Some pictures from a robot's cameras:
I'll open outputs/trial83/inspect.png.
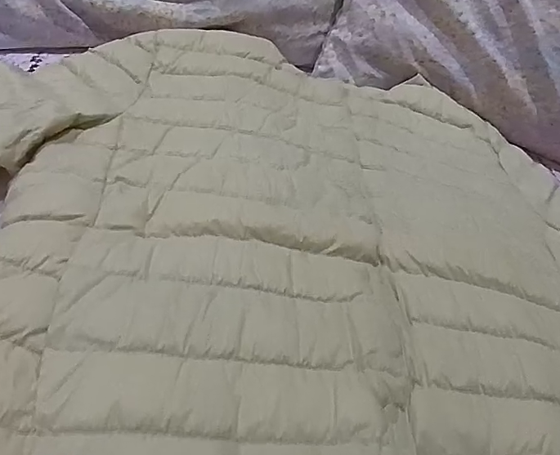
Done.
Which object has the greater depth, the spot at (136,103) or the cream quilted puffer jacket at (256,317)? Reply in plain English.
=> The spot at (136,103) is the farther one.
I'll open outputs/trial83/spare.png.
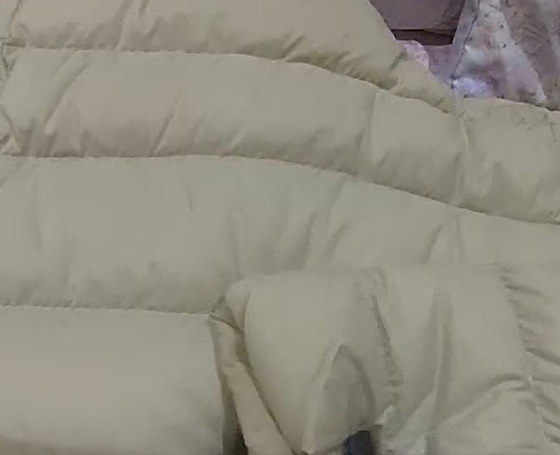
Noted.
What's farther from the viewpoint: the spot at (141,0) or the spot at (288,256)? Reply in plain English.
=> Probably the spot at (141,0).
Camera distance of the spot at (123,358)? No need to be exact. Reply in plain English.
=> 11 cm or so.
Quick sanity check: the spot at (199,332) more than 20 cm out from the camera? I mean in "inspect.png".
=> Yes
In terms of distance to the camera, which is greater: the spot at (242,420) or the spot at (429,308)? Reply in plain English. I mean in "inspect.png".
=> The spot at (429,308) is more distant.
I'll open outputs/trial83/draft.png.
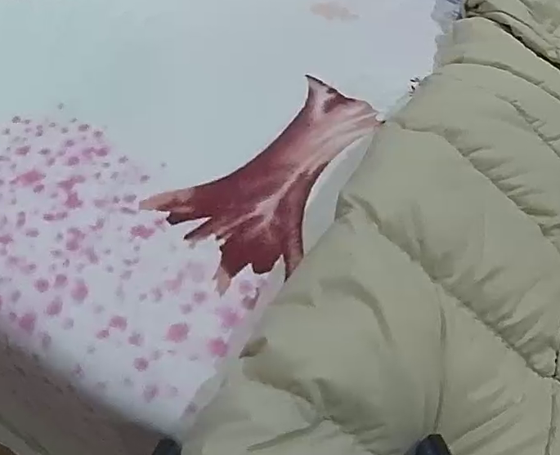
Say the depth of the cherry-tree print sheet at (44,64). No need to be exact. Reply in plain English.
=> 16 cm, roughly.
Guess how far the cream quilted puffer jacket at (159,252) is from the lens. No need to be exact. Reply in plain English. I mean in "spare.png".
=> The camera is 13 cm from the cream quilted puffer jacket at (159,252).
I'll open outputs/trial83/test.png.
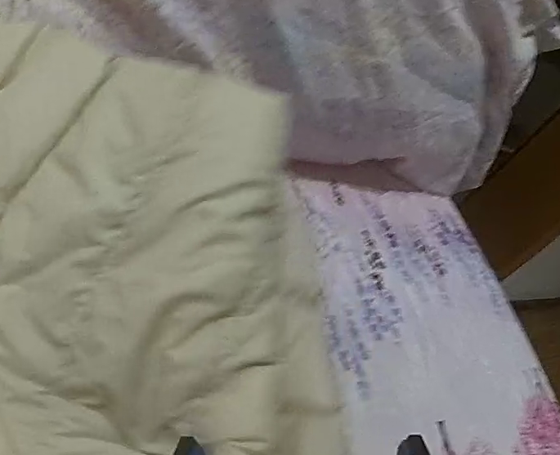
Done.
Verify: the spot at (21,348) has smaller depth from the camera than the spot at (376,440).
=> Yes
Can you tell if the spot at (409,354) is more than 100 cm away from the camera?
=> No
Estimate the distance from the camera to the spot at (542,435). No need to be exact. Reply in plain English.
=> 43 cm.
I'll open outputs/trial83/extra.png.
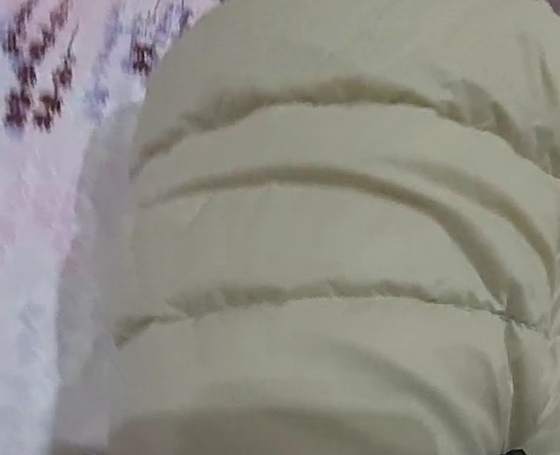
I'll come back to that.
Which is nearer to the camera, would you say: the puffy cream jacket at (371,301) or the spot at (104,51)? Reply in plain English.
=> That's the puffy cream jacket at (371,301).
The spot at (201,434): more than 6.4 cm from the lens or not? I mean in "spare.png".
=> Yes
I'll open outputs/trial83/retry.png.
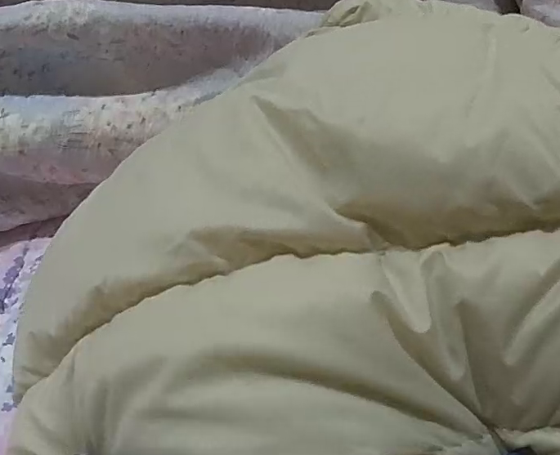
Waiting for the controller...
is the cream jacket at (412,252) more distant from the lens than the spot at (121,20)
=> No
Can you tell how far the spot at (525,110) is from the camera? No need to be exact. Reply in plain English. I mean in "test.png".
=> 143 cm.
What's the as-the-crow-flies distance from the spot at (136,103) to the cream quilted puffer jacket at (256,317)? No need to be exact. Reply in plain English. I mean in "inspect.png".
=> Looks like 25 cm.
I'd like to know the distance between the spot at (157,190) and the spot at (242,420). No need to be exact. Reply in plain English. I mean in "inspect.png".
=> Around 18 cm.
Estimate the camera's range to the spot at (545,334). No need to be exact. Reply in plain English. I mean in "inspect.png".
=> It's about 33 cm away.
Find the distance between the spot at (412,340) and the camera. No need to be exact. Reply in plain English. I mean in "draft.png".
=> Approximately 10 cm.
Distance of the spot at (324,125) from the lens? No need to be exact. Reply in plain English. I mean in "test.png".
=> About 45 cm from the camera.
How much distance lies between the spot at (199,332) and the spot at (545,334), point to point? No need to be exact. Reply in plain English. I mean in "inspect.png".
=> Best guess: 25 cm.
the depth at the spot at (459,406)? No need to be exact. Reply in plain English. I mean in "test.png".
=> 40 cm.
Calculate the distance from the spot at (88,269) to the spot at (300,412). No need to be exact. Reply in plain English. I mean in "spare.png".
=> 6 cm or so.
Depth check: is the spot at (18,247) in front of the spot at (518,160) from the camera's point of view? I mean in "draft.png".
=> Yes
